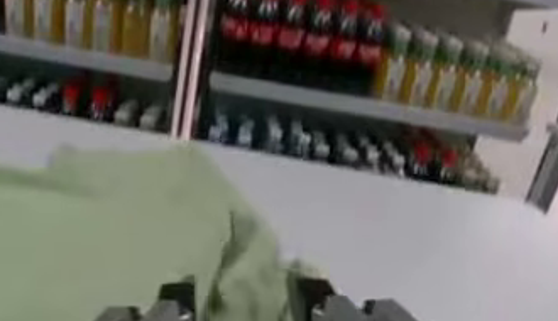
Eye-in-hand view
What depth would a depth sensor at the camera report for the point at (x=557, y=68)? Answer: About 1.58 m
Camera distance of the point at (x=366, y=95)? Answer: About 1.51 m
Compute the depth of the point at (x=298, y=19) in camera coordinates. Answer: About 1.46 m
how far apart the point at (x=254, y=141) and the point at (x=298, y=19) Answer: About 0.36 m
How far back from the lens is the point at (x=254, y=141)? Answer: About 1.59 m
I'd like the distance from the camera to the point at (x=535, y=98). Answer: About 1.53 m
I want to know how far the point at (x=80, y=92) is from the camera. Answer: About 1.49 m
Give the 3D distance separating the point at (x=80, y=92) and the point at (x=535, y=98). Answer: About 1.22 m
